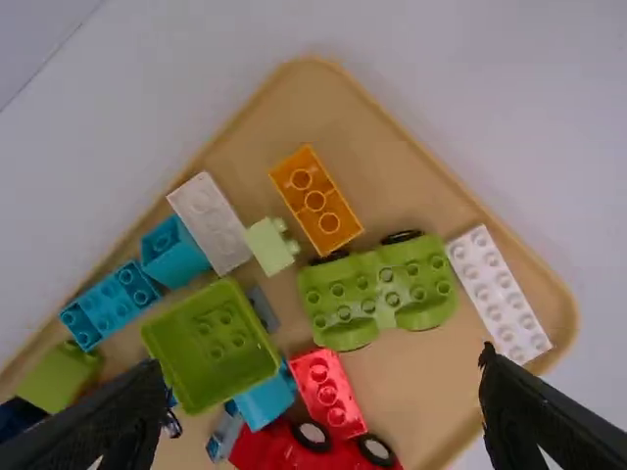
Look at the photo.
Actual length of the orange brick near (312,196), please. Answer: 64 mm
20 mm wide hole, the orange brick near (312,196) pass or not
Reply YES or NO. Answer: NO
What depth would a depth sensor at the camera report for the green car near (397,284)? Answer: 240 mm
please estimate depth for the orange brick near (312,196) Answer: 240 mm
